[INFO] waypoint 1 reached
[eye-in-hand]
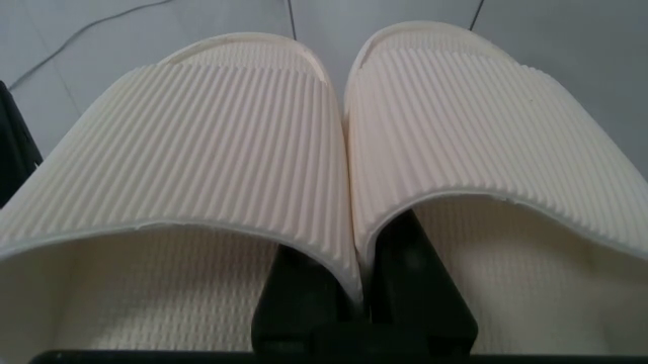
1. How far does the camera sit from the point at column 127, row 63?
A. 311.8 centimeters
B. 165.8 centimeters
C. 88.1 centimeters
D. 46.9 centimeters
C
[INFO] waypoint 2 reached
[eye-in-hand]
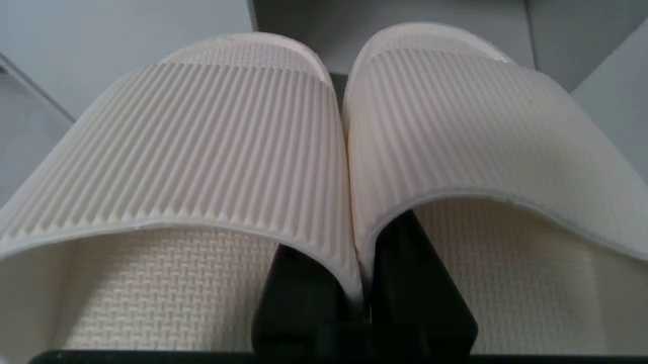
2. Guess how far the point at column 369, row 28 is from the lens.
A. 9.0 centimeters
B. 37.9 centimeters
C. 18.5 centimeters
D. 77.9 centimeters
B
